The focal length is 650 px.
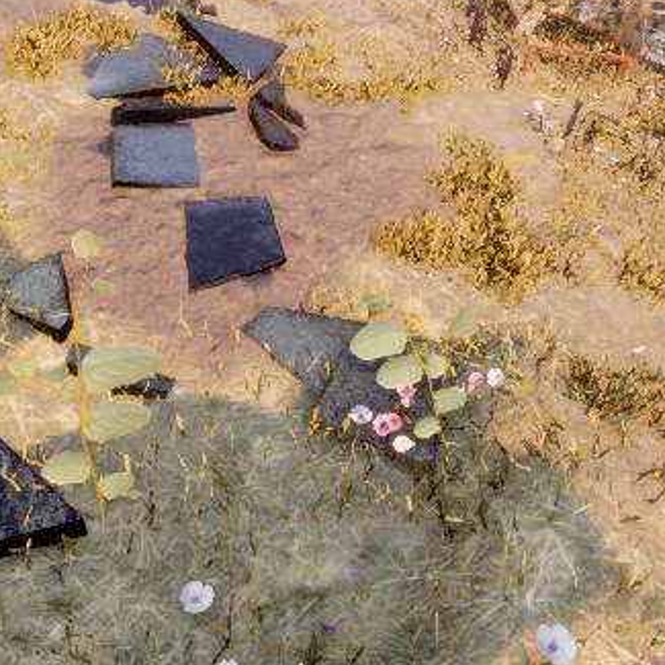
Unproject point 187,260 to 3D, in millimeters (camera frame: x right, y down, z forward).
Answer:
(-1602, -833, 7744)

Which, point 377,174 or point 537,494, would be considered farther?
point 377,174

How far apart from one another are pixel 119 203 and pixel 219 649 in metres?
5.42

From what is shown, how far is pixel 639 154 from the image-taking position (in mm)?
11319

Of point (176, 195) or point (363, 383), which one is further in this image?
point (176, 195)

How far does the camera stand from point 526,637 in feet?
13.6

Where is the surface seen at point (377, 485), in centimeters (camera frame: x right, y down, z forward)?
(44, 138, 599)

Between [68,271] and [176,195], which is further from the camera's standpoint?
[176,195]

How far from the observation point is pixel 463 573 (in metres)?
4.88

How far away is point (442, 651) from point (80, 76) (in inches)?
377

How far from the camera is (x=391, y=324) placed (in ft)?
16.6

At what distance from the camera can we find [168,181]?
8.73m

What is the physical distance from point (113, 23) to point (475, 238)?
7.34 m

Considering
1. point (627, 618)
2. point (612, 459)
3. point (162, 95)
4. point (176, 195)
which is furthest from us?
point (162, 95)

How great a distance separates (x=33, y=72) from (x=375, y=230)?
223 inches

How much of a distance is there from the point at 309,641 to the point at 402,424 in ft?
6.46

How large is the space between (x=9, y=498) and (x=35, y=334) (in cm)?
187

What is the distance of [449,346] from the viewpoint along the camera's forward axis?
24.2ft

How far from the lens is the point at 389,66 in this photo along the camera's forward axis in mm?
12041

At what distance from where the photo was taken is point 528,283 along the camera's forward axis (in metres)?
8.13

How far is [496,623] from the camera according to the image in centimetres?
422

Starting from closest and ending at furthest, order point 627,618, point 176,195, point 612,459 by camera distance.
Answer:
point 627,618, point 612,459, point 176,195

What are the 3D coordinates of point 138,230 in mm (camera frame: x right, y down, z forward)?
(-2208, -1212, 7993)
